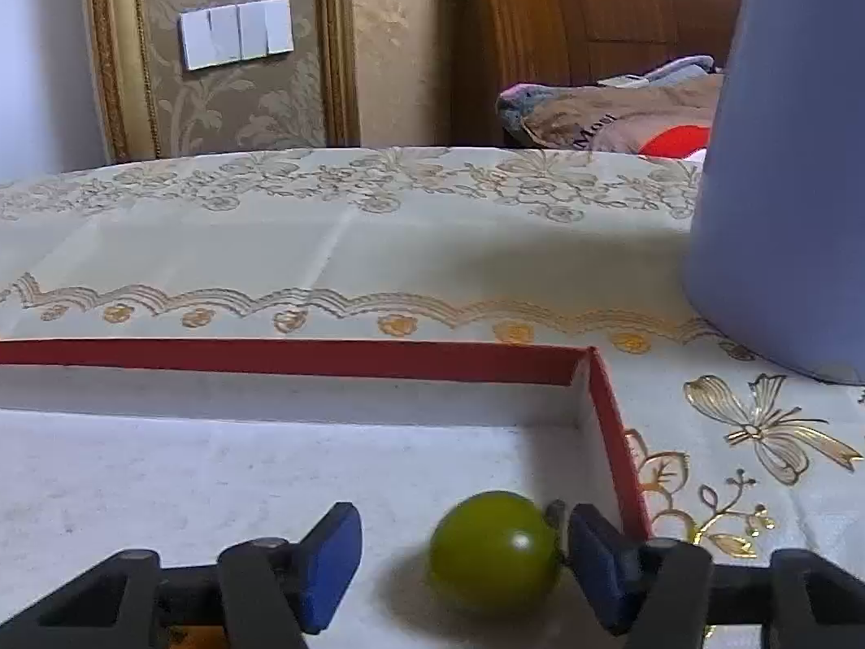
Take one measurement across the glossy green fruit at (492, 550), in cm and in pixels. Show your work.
Physical size ≈ 3.1 cm
Edges: (488, 492), (497, 613)
Size in the image = √((497 - 488)² + (613 - 492)²) = 121 px
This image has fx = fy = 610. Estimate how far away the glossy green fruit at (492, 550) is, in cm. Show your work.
Depth = focal length · physical size / size in the image = 610 · 3.1 / 121 = 15.6 cm
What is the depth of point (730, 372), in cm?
24.9
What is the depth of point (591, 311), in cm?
28.7
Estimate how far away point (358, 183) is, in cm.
43.0
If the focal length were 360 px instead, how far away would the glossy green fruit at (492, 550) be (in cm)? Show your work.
Depth = focal length · physical size / size in the image = 360 · 3.1 / 121 = 9.2 cm
